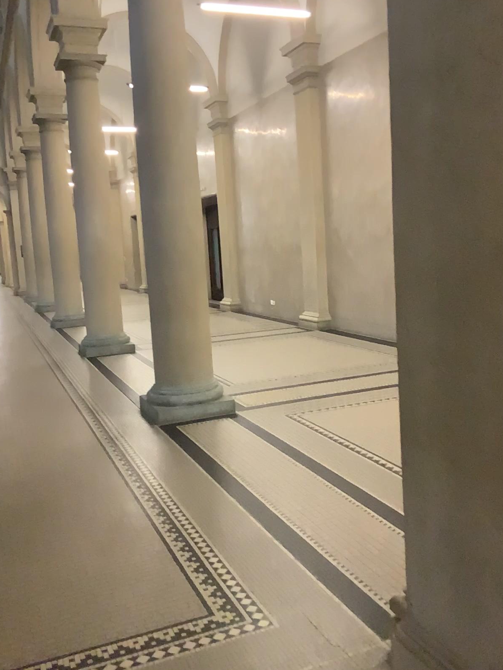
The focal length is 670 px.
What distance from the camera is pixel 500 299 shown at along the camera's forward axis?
164 cm

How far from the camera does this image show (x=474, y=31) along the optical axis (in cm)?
161

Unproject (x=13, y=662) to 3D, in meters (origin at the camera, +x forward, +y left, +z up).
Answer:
(2.58, 0.89, -1.23)

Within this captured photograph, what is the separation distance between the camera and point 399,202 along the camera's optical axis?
1993mm

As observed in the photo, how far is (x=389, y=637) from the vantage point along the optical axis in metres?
2.52

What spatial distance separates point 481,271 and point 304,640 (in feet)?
5.38

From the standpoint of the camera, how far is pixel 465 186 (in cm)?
172

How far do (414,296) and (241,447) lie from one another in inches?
121

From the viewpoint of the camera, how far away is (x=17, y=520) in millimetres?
3933

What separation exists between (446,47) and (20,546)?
317 cm

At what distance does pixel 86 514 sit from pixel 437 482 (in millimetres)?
2545

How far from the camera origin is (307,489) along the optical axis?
13.4 feet

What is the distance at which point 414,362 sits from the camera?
6.61 feet

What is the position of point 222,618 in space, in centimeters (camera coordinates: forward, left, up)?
(278, 12, -116)

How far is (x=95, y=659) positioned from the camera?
2557 mm

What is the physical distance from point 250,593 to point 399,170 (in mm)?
1945

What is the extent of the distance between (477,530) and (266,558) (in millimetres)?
1652

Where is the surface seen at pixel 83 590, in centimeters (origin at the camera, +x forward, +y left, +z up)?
(309, 76, -116)
